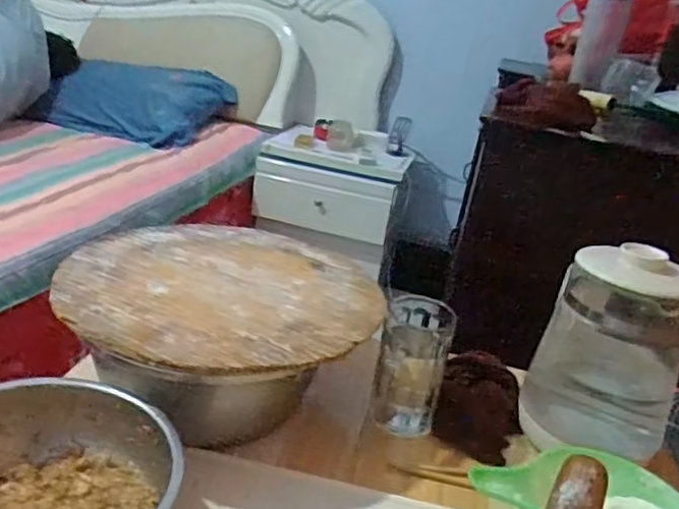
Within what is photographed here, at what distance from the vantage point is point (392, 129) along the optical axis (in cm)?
212.1

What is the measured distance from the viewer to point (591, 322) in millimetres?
717

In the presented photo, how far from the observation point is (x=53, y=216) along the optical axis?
127.0cm

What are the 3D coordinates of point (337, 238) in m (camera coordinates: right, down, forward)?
(-0.007, -0.050, 2.023)

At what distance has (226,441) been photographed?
2.167 feet

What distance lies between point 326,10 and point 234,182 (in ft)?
2.62

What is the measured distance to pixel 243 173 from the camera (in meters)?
1.88

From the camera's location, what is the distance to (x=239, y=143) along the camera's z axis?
1.89 meters

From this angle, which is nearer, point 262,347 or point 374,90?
point 262,347

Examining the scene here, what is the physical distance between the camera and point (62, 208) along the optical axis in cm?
132.2

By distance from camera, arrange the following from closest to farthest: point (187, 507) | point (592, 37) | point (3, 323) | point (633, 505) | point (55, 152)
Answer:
point (187, 507) → point (633, 505) → point (3, 323) → point (592, 37) → point (55, 152)

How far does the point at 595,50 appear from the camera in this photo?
129.9 centimetres

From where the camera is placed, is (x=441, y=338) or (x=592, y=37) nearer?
(x=441, y=338)

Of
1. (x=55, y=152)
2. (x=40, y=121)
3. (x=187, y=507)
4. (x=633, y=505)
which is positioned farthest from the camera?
(x=40, y=121)

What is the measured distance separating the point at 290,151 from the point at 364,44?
0.59 metres

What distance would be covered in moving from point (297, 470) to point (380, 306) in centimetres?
20.4

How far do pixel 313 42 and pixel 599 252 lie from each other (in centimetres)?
178.6

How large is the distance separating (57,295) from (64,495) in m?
0.20

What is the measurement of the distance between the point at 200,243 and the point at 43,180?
812 mm

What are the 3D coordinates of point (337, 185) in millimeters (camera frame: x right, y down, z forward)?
(-7, -210, 1955)

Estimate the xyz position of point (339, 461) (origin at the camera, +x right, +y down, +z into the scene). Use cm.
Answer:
(0.0, 21.6, 66.8)

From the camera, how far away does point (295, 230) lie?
2.04 m

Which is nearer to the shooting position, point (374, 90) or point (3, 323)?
point (3, 323)
